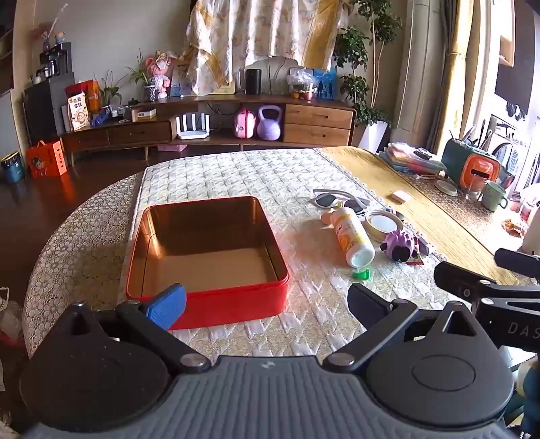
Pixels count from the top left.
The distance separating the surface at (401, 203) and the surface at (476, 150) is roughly 39 cm.
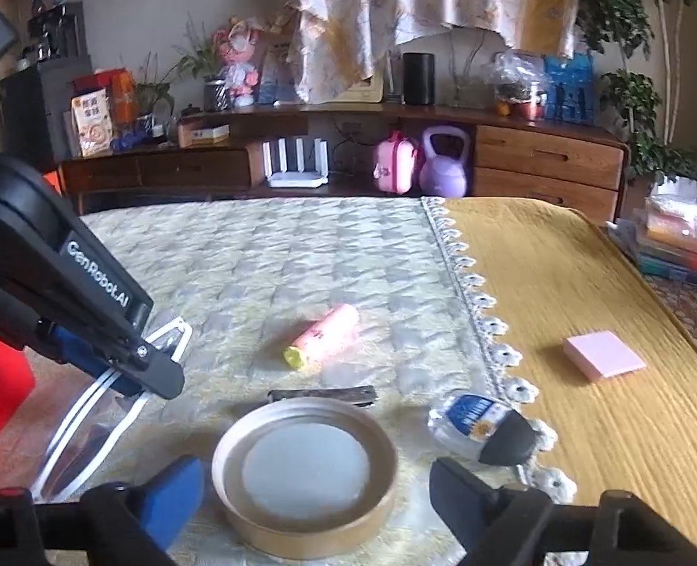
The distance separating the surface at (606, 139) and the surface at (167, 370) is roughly 155 cm.
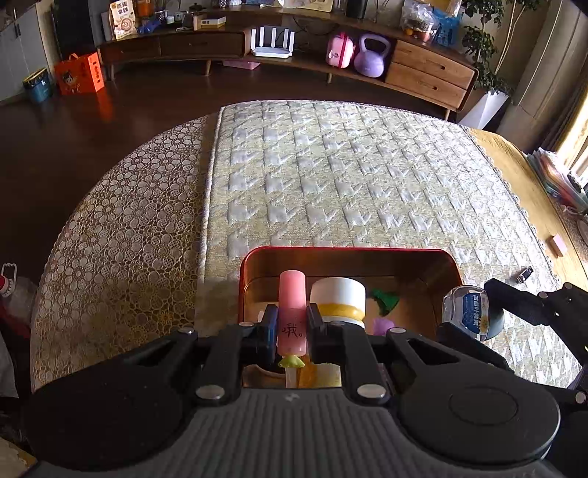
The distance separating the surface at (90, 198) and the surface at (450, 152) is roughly 58 cm.
